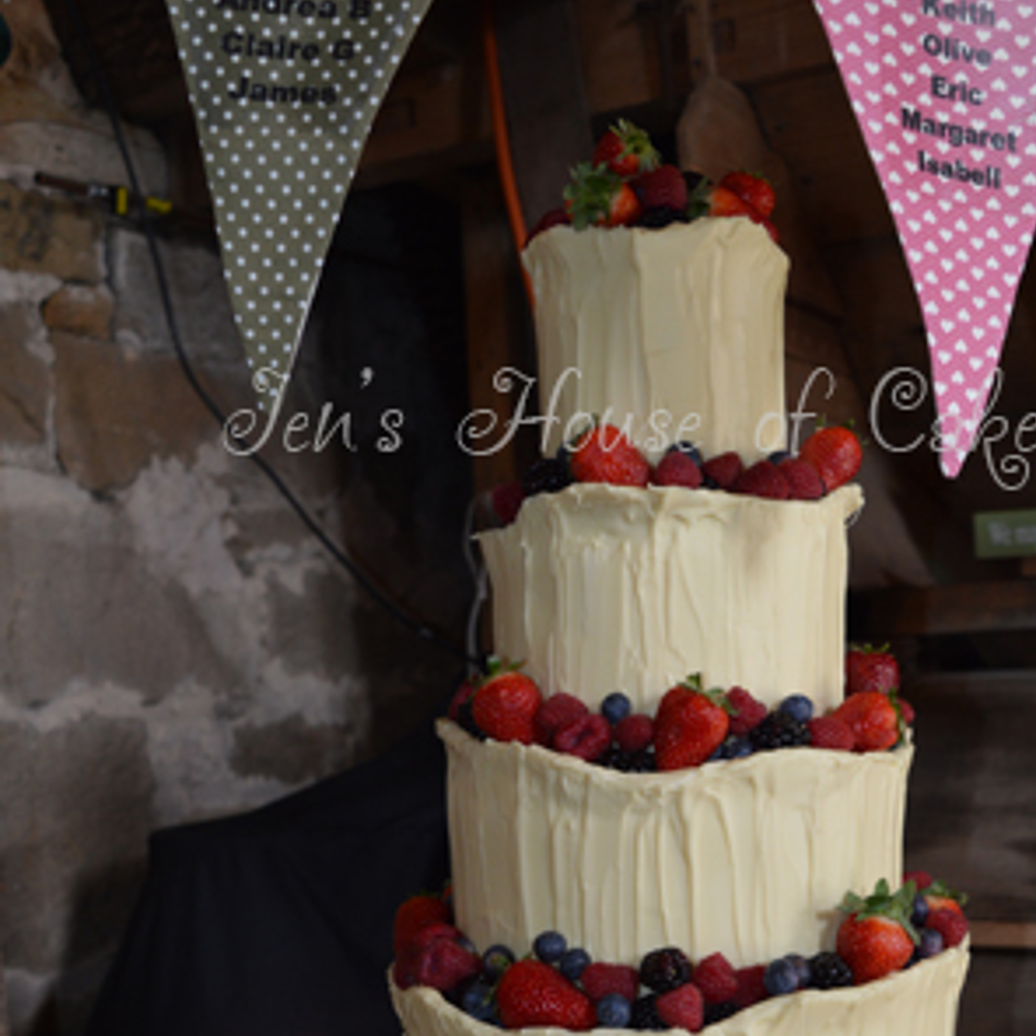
<question>Next: overall length of the second cake tier at column 670, row 848. Answer in metres. Digits only.</question>
<answer>0.24</answer>
<question>distance from camera to the white chocolate wrapped cake? Answer in metres. Digits only.</question>
<answer>1.26</answer>
<question>distance camera the second cake tier at column 670, row 848
Answer in metres. Digits only.</question>
<answer>1.26</answer>
